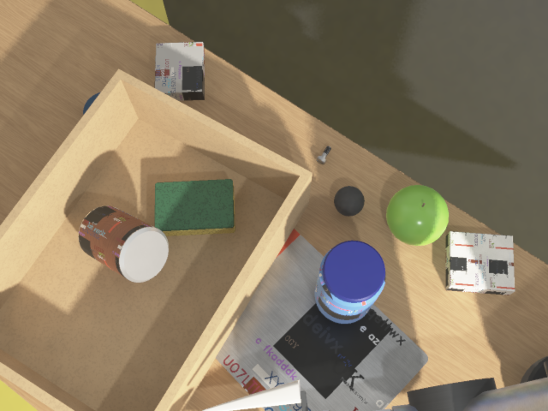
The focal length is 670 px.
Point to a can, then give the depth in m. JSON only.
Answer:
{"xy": [123, 243], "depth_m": 0.824}

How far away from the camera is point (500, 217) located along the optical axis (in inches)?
58.75

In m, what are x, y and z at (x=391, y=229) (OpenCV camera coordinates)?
(0.160, 0.033, 0.909)

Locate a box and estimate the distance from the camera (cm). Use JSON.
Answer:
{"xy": [479, 263], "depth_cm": 90.5}

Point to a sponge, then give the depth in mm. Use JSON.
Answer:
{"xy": [195, 207], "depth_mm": 929}

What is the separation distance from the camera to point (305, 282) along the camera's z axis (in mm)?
923

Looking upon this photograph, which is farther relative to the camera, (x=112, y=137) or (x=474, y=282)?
(x=112, y=137)

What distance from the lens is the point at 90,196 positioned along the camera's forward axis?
3.178 feet

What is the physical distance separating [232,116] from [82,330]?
0.377 m

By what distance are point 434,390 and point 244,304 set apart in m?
0.279

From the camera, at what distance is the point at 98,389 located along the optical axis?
87.9 cm

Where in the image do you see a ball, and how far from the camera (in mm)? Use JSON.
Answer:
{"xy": [348, 200], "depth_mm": 921}

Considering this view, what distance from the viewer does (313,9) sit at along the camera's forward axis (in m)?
1.274

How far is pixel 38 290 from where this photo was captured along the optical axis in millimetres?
924

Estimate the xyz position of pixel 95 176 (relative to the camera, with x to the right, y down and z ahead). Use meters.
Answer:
(-0.260, -0.042, 0.977)

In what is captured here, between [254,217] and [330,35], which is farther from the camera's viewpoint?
[330,35]

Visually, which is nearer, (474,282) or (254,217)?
(474,282)

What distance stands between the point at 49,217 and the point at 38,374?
0.682 ft

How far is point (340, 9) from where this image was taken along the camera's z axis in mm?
1220

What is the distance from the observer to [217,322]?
79.0 cm

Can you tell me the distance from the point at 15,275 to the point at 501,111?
0.833 meters
